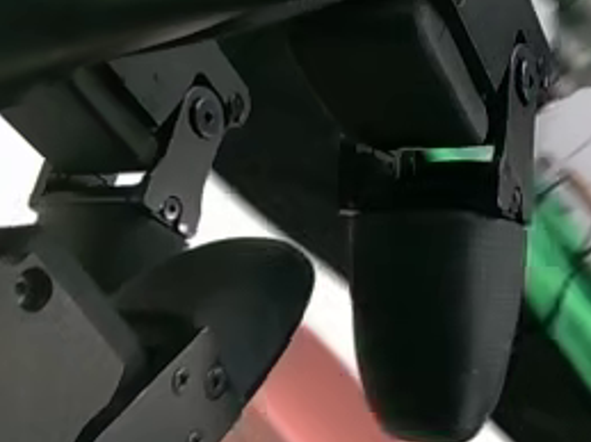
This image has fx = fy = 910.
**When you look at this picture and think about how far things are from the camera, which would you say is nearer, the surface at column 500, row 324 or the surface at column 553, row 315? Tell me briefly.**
Going with the surface at column 500, row 324.

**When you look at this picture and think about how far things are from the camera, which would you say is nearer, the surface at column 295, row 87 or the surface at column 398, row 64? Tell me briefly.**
Going with the surface at column 398, row 64.

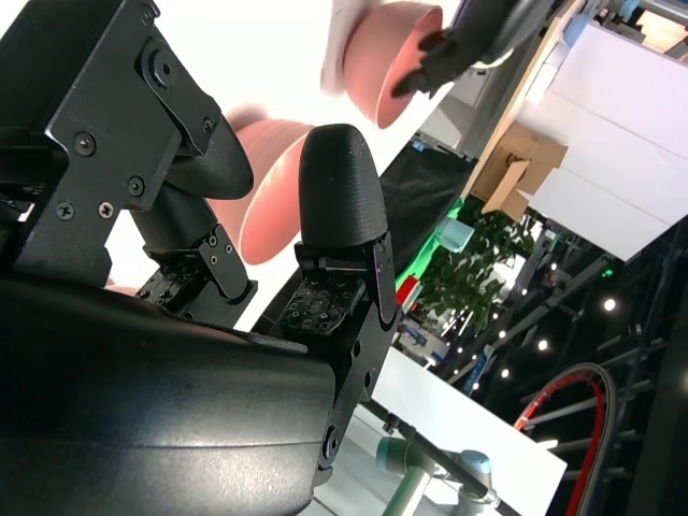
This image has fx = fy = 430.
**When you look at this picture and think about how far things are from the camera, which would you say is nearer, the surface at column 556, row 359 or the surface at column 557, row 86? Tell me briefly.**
Going with the surface at column 557, row 86.

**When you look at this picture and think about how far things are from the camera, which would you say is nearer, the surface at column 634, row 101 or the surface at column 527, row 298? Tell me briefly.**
Going with the surface at column 634, row 101.

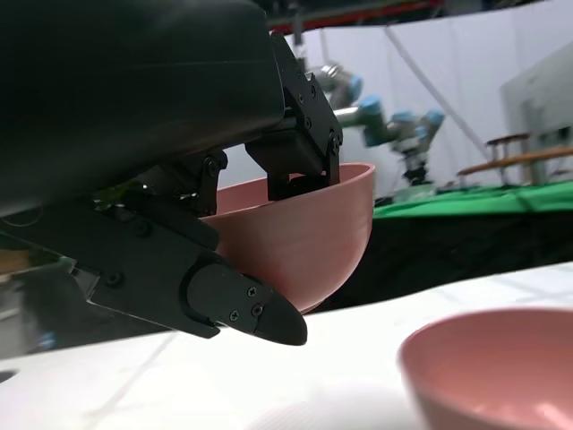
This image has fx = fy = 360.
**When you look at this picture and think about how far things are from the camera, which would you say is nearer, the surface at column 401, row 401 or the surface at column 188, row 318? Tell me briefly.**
Going with the surface at column 188, row 318.

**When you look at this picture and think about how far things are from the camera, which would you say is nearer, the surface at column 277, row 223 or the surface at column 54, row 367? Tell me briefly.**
Going with the surface at column 277, row 223.

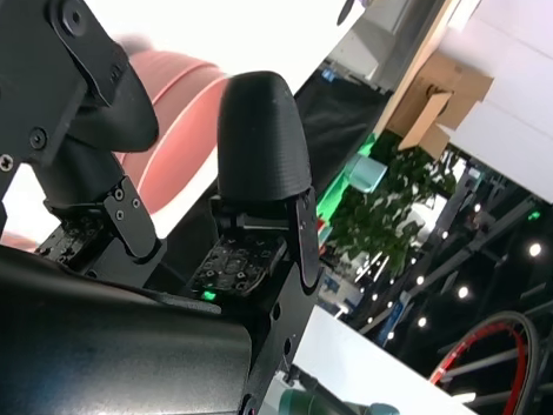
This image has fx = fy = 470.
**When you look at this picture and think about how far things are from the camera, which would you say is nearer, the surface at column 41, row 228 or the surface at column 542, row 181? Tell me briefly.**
Going with the surface at column 41, row 228.

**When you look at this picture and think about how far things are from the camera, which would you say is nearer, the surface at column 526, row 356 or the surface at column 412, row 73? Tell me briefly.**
Going with the surface at column 412, row 73.

